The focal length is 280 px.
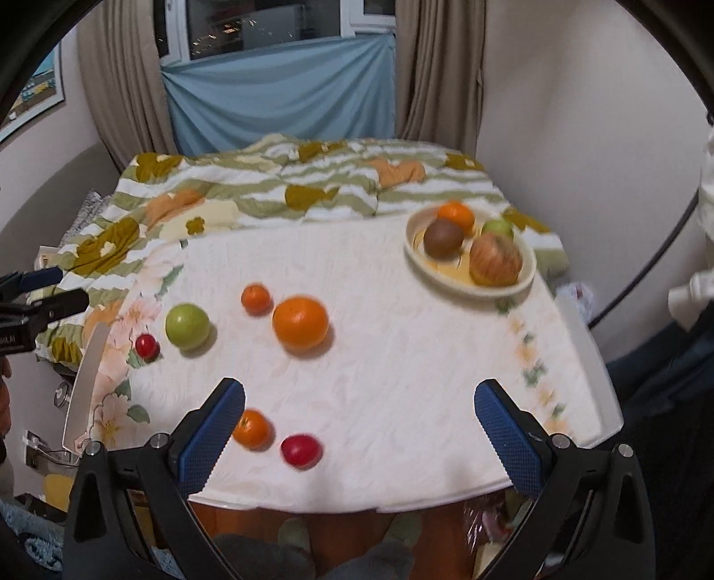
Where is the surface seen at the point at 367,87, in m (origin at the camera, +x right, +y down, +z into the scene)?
(0.054, -1.204, 1.160)

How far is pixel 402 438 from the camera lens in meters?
0.226

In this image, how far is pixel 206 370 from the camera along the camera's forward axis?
0.268m

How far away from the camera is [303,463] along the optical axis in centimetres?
19.8

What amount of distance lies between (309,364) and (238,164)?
949 mm

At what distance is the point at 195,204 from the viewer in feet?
2.638

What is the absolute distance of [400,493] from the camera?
0.630ft

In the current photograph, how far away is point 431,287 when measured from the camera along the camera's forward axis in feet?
1.117

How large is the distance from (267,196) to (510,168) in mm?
1016

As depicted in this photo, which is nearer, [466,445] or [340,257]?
[466,445]

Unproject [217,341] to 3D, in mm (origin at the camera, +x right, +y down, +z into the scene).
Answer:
(-165, 43, 291)

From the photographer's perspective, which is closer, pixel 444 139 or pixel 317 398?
pixel 317 398

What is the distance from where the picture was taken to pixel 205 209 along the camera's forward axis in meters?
0.741

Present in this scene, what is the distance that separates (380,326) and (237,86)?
1.580 meters

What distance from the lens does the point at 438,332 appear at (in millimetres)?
299

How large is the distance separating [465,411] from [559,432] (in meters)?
0.118

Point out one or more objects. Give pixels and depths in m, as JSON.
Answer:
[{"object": "plate", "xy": [524, 283], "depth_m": 0.298}, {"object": "blue cloth", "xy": [280, 103], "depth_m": 1.169}]

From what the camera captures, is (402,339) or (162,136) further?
(162,136)
